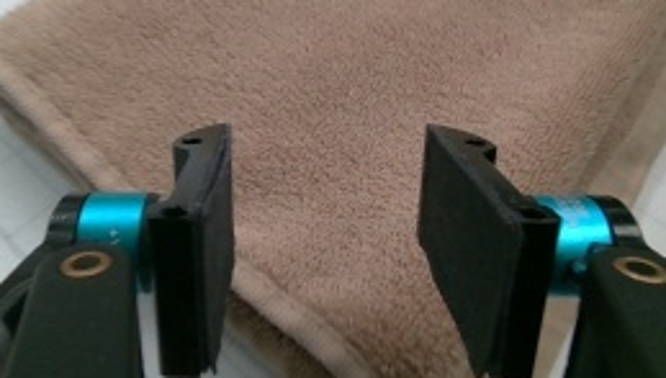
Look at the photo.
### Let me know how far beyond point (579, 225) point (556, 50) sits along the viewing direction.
~14.4 cm

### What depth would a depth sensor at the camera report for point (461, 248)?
~9.3 cm

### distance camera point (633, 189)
~21.7 cm

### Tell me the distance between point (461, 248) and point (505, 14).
~17.5 cm

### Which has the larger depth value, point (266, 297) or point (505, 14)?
Point (505, 14)

